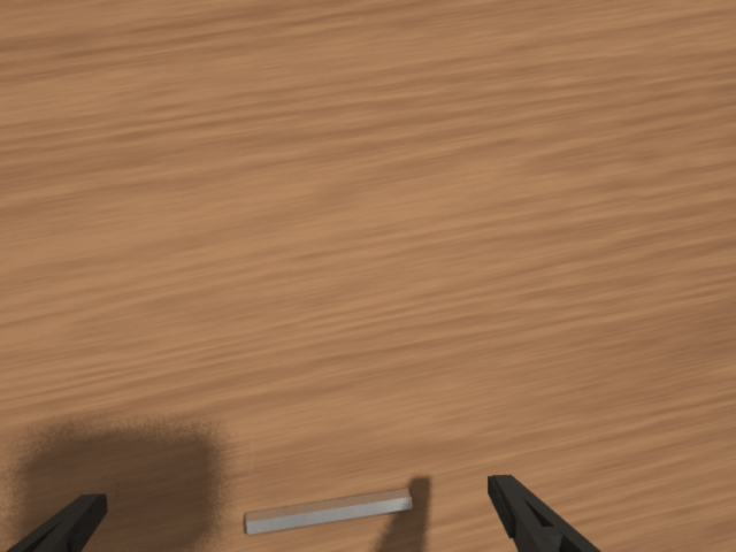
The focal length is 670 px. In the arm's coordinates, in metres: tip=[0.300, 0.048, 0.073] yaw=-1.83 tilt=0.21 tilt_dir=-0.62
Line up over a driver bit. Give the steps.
Driver bit: at (328, 512)
Going straight down, the gripper lands at: (296, 450)
Error right in the image: about 0.008 m
Error up in the image: about -0.016 m
Image right, in the arm's axes = (cos(yaw), sin(yaw)) = (cos(-1.83), sin(-1.83)) = (-0.256, -0.967)
Image up, in the arm's axes = (-sin(yaw), cos(yaw)) = (0.967, -0.256)
Move = error right * image right + error up * image up = 0.008 * (-0.256, -0.967) + (-0.016) * (0.967, -0.256) = (-0.018, -0.004) m
Goal = tip + move = (0.300, 0.048) + (-0.018, -0.004) = (0.282, 0.044) m
Distance to move = sqrt((-0.018)^2 + (-0.004)^2) = 0.018 m
Lined up to begin with (within 0.02 m)? 0.018 < 0.02, so yes
